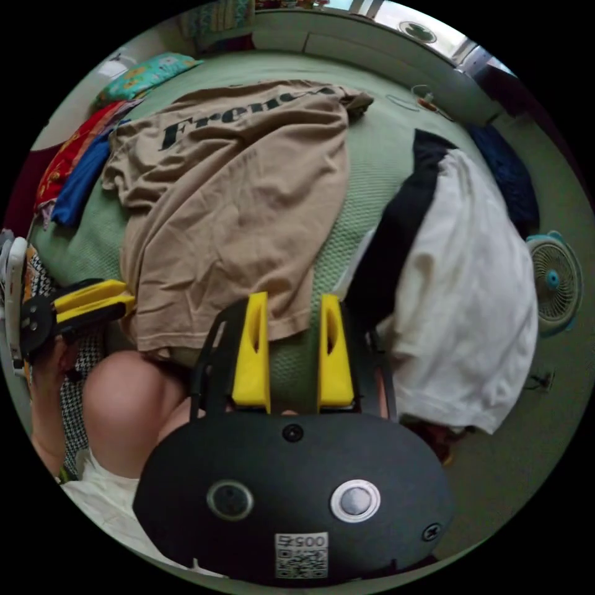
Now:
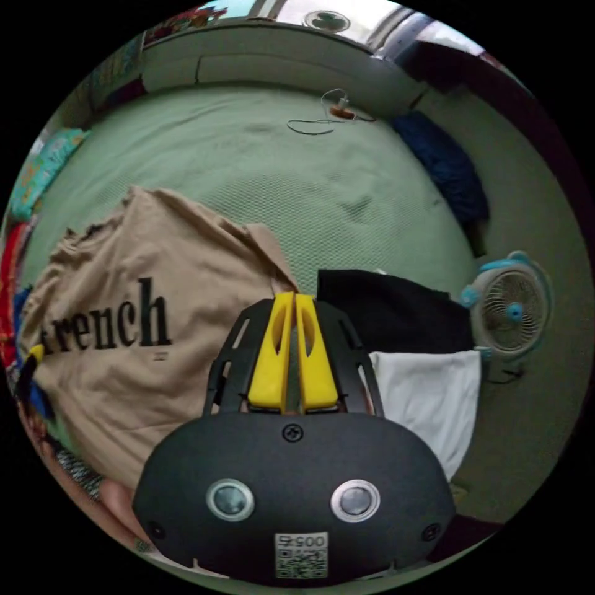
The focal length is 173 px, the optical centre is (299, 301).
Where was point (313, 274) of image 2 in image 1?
[404, 172]
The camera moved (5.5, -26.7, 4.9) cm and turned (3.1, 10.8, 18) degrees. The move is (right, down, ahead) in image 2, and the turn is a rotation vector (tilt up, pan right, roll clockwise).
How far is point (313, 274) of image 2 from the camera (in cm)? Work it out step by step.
In image 1: (404, 172)
Lens distortion: too large to triangulate
Depth ≈ 26.9 cm
